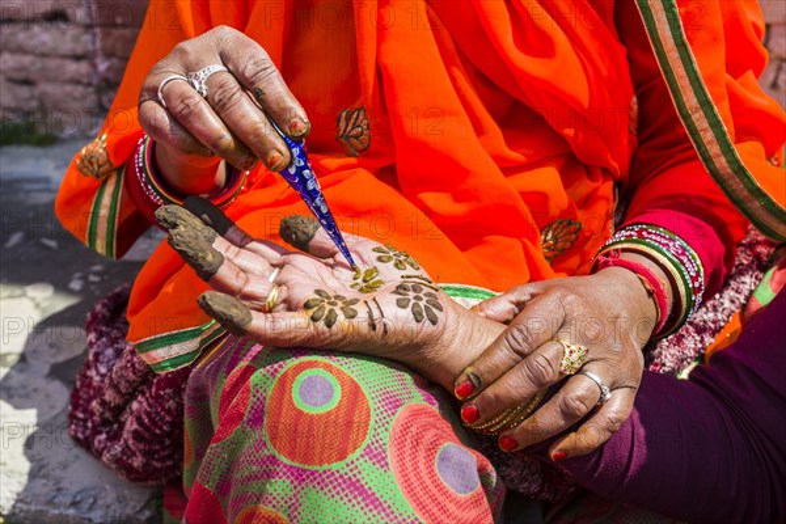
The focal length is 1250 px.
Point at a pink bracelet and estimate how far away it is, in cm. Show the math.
Position in the image: (645, 279)
Edge pixels: (611, 250), (667, 316)
Size in the image = sqrt((667 - 611)^2 + (316 - 250)^2) = 87 px
True size ≈ 4.8 cm
Depth = focal length * true size / size in the image = 1250 * 4.8 / 87 = 69.0 cm
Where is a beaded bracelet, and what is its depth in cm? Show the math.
Position in the image: (670, 263)
Edge pixels: (633, 224), (696, 307)
Size in the image = sqrt((696 - 633)^2 + (307 - 224)^2) = 104 px
True size ≈ 5.8 cm
Depth = focal length * true size / size in the image = 1250 * 5.8 / 104 = 69.7 cm
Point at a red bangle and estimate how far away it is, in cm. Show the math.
Position in the image: (157, 187)
Edge pixels: (127, 177), (239, 191)
Size in the image = sqrt((239 - 127)^2 + (191 - 177)^2) = 113 px
True size ≈ 6.4 cm
Depth = focal length * true size / size in the image = 1250 * 6.4 / 113 = 70.8 cm
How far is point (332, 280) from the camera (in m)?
0.643
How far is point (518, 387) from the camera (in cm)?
62.3
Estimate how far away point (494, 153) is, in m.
0.720
